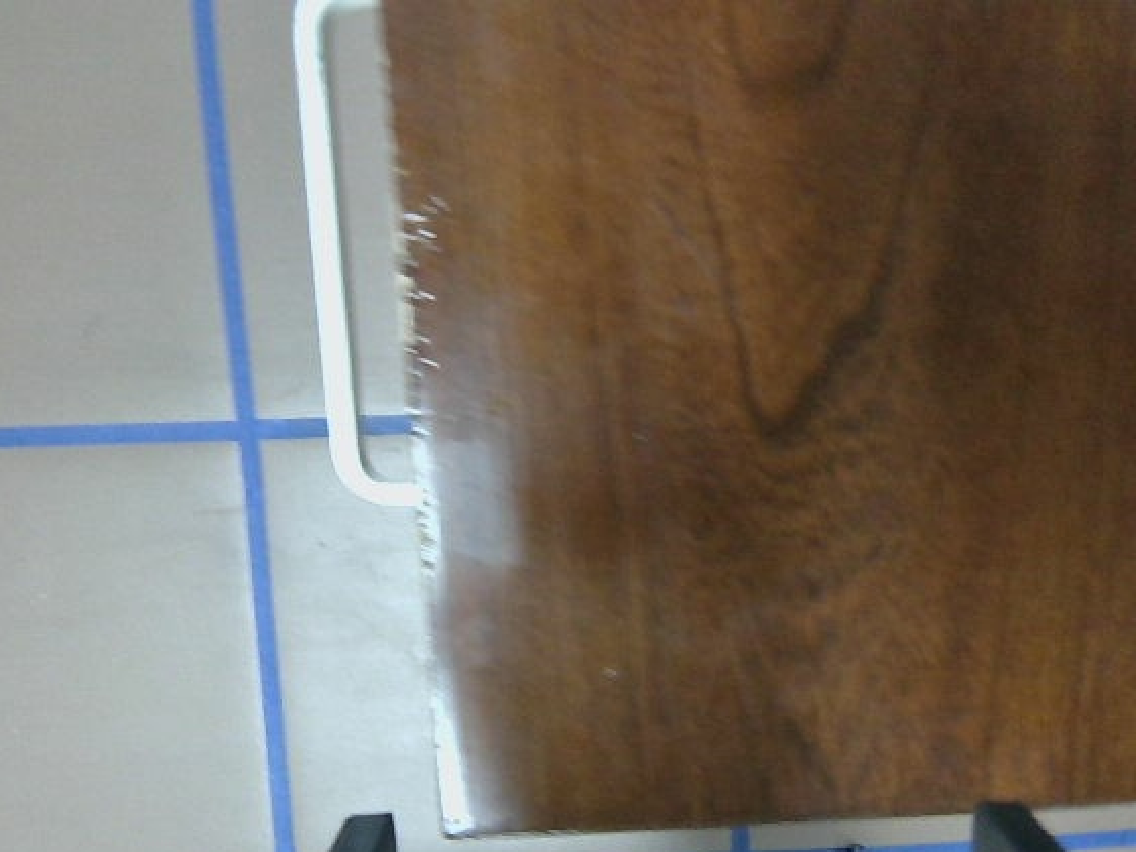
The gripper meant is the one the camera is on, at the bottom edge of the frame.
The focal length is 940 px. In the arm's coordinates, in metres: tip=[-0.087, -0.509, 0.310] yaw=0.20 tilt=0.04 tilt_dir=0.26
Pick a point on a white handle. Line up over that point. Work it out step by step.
White handle: pixel (344, 446)
Going straight down, the gripper lands at: (635, 650)
Gap right in the image ≈ -0.092 m
Gap up in the image ≈ 0.058 m
Image right, in the arm's axes = (cos(yaw), sin(yaw)) = (cos(0.20), sin(0.20)) = (0.980, 0.199)
Image up, in the arm's axes = (-sin(yaw), cos(yaw)) = (-0.199, 0.980)
Move = gap right * image right + gap up * image up = -0.092 * (0.980, 0.199) + 0.058 * (-0.199, 0.980) = (-0.102, 0.039) m
Goal = tip + move = (-0.087, -0.509) + (-0.102, 0.039) = (-0.189, -0.470) m
Length of the move = sqrt((-0.102)^2 + 0.039^2) = 0.109 m
Lined up before moving (within 0.02 m)? 0.109 >= 0.02, so no
